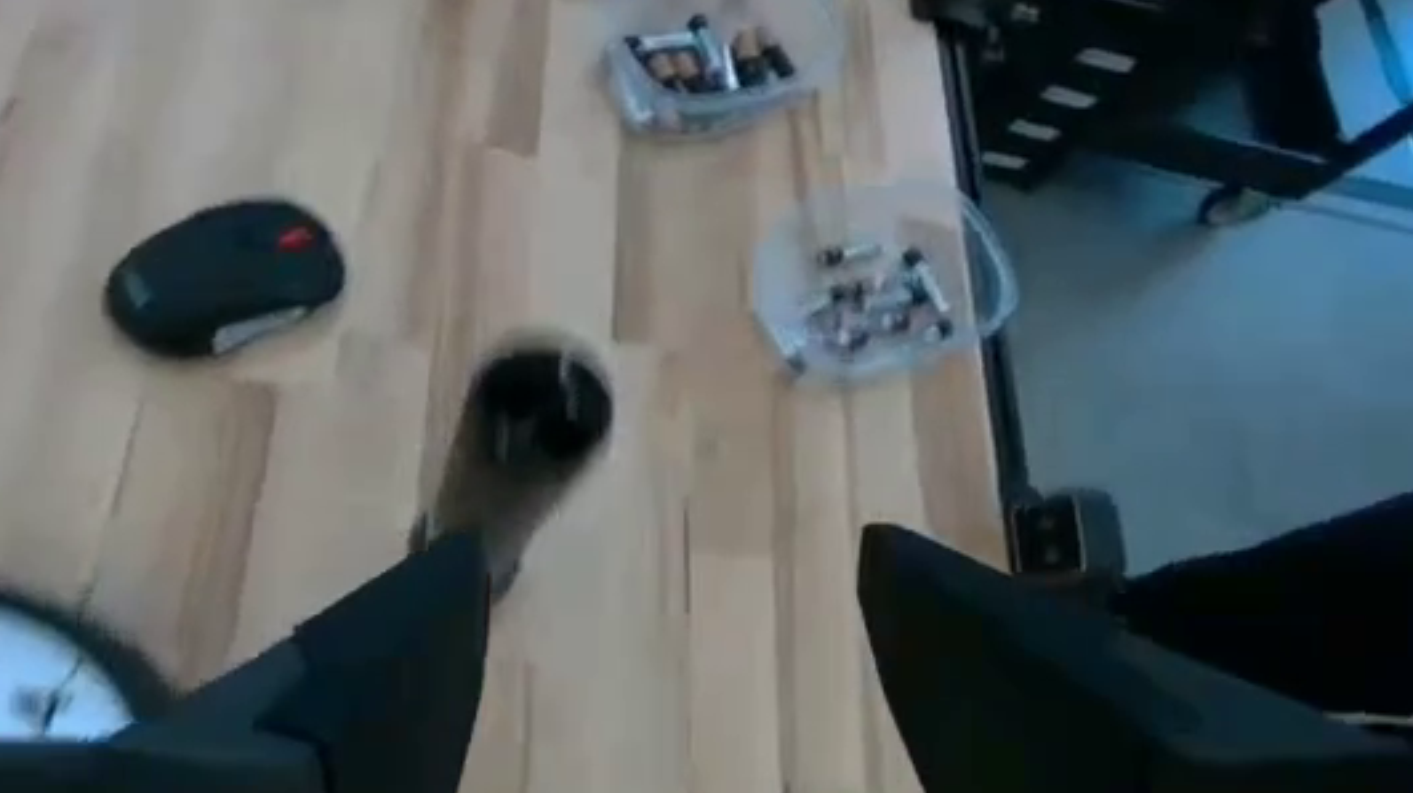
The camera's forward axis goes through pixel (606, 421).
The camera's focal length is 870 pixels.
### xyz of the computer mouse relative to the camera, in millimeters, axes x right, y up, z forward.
(-173, 66, 396)

